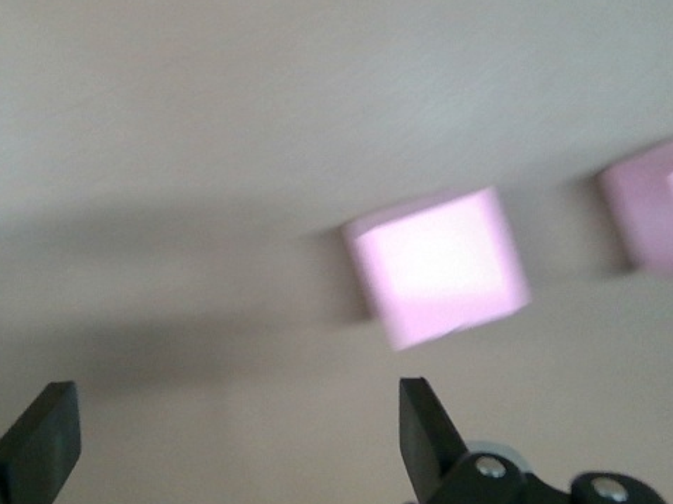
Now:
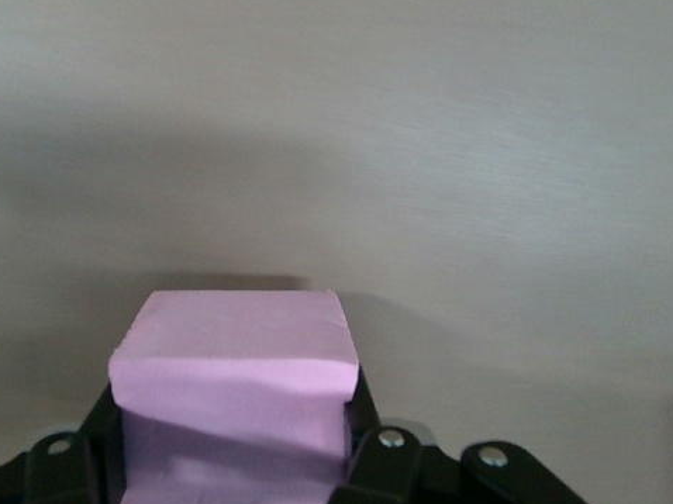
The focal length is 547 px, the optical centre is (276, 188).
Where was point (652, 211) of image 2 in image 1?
[496, 78]
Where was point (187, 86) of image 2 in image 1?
[174, 105]
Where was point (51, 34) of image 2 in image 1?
[77, 103]
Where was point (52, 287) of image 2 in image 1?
[133, 264]
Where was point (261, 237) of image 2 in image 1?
[253, 183]
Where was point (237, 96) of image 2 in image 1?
[207, 100]
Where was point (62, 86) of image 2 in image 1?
[95, 133]
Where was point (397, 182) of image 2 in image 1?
[327, 118]
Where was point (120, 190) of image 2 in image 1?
[154, 186]
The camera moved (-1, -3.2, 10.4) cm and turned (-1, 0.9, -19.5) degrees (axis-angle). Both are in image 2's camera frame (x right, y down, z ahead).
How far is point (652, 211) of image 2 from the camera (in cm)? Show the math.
Match in image 1: (496, 78)
Lens distortion: small
Without the rotation = (496, 78) rotated by (1, -0.9, 19.5) degrees = (512, 147)
Shift in x = 512 − 652 = -140 px
Pixels from centre = 512 − 276 = 236 px
Depth = (focal length × move right − pixels from centre × move ahead) / shift = (547 × (-1) − 236 × 10.4) / (-140) = (-547 − 2454.4) / (-140) = -3001.4 / (-140) = 21.4 cm
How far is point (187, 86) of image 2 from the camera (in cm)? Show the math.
Match in image 1: (174, 105)
Lens distortion: small
Without the rotation = (174, 105) rotated by (1, -0.9, 19.5) degrees = (200, 64)
Shift in y = 64 − 86 = -22 px
Pixels from centre = 64 − 188 = -124 px
Depth = (focal length × move down − pixels from centre × move ahead) / shift = (547 × (-3.2) − (-124) × 10.4) / (-22) = (-1750.4 − (-1289.6)) / (-22) = -460.8 / (-22) = 20.9 cm
